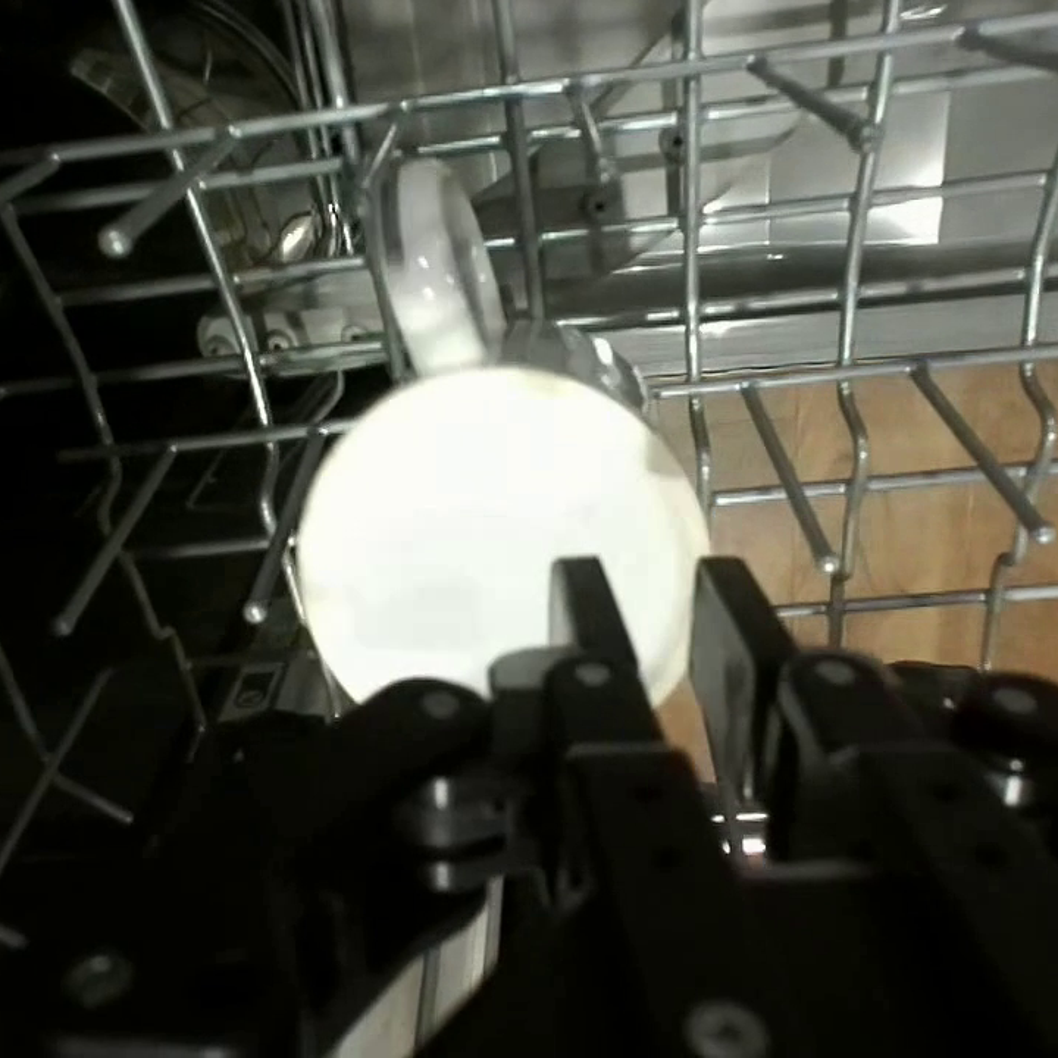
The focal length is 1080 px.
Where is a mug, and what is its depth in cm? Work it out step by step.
Location: (501, 472)
Edge pixels: (355, 422), (692, 486)
Size in the image = √((692 - 355)² + (486 - 422)²) = 343 px
Physical size ≈ 6.0 cm
Distance from the camera = focal length × physical size / size in the image = 1080 × 6.0 / 343 = 18.9 cm
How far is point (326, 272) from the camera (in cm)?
28.6
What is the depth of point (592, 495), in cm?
18.9
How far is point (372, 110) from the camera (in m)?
0.245
